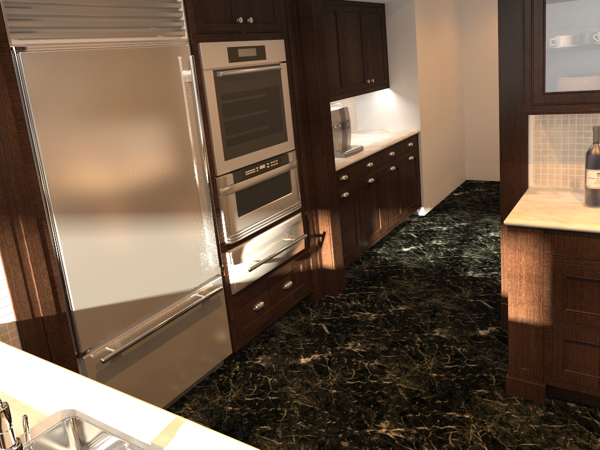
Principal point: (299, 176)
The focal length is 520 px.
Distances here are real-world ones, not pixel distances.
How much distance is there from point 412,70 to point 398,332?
2814 millimetres

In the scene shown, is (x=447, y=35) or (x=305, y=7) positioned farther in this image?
(x=447, y=35)

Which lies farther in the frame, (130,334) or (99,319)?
(130,334)

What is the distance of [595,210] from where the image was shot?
2359 mm

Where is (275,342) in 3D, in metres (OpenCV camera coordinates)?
(-0.16, 1.04, 3.24)

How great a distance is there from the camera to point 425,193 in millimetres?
5401

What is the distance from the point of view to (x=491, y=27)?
6.07 metres

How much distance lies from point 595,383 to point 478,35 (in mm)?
4710

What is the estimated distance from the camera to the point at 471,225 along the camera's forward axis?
496 cm

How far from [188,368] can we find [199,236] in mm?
685

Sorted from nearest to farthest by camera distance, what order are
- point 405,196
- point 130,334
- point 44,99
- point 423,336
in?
point 44,99 → point 130,334 → point 423,336 → point 405,196

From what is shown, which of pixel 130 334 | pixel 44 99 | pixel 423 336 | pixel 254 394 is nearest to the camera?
pixel 44 99

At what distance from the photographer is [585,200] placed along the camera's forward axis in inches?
94.9

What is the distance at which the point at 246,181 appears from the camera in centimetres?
296

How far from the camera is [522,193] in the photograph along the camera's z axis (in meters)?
2.88

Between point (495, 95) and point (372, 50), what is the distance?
2101 millimetres

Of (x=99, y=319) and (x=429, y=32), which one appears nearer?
(x=99, y=319)

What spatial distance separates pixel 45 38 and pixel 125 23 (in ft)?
1.29

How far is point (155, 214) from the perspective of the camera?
8.06 feet

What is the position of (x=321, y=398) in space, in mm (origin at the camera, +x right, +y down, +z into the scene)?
(113, 1144, 2667)

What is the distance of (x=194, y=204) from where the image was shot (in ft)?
8.75

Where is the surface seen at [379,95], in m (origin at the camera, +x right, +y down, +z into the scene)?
(0.83, -0.84, 5.36)

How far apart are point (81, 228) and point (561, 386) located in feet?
7.47
